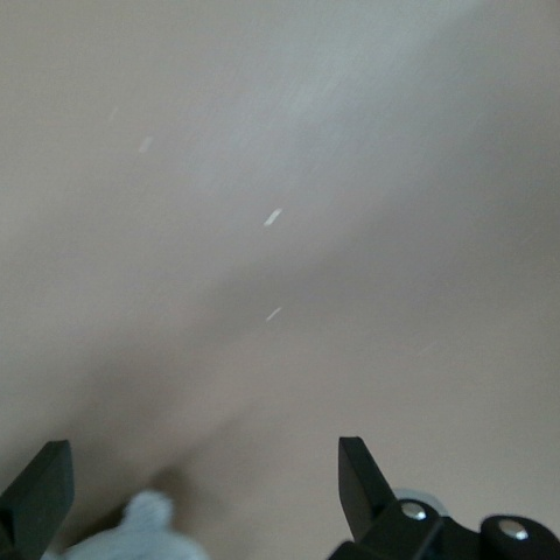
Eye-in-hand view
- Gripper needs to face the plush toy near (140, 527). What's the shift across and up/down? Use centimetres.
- You'd go 4.3 centimetres to the left and 9.2 centimetres down.
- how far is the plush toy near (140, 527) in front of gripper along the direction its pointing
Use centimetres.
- 8.5 centimetres in the pointing direction.
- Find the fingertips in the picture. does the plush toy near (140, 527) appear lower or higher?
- The plush toy near (140, 527) is lower in the picture.
